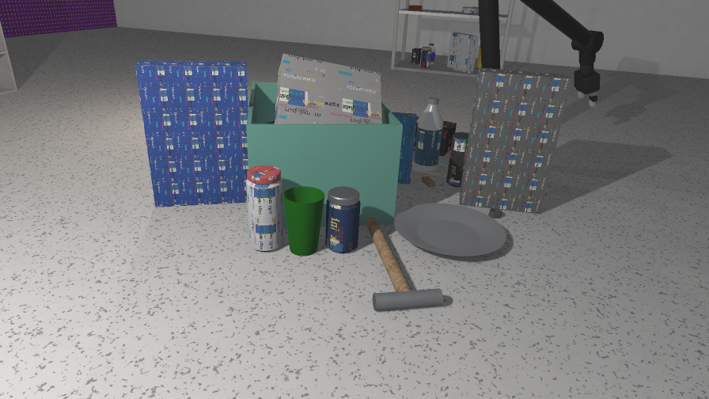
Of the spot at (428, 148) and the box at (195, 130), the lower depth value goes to the box at (195, 130).
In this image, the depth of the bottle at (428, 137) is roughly 128 cm.
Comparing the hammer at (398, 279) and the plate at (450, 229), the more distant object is the plate.
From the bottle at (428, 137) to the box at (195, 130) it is 61 cm.
